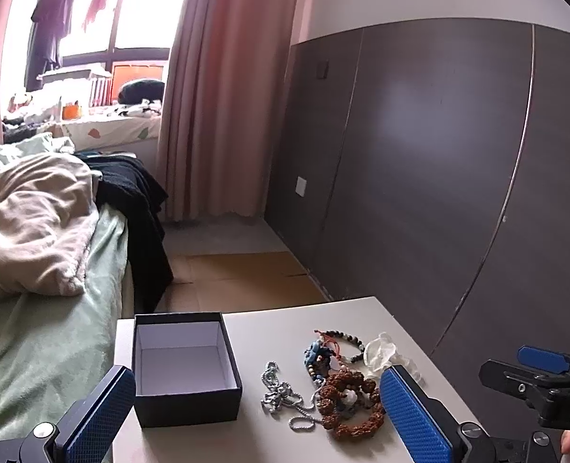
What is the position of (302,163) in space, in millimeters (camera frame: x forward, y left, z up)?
(1492, -92, 355)

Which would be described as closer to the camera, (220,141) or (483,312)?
(483,312)

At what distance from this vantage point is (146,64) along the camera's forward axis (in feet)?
6.370

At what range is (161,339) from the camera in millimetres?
312

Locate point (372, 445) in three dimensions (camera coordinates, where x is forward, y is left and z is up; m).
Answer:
(0.249, -0.105, -0.228)

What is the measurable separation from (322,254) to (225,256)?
48.6 centimetres

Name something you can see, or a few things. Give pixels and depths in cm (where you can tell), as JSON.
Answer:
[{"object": "silver chain", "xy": [283, 396]}, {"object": "clear crumpled plastic bag", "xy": [385, 351]}, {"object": "brown bead bracelet", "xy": [352, 403]}, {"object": "dark bead bracelet", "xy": [344, 342]}, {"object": "open black box", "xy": [185, 370], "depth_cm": 29.7}, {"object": "dark wardrobe wall", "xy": [444, 166], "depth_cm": 74.5}]

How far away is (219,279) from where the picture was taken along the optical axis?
49.68 inches

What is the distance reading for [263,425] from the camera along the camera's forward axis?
0.257 meters

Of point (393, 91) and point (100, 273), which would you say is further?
point (393, 91)

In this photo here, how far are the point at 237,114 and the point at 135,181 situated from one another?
78.3cm

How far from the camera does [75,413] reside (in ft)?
0.191

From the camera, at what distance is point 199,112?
1.437 m

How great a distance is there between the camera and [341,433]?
0.818ft

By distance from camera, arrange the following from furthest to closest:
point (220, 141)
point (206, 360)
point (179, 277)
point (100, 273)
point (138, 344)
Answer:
point (220, 141)
point (179, 277)
point (100, 273)
point (206, 360)
point (138, 344)

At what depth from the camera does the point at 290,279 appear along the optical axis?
1.354m

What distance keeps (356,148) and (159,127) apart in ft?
3.213

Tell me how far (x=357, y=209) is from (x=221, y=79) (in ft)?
3.328
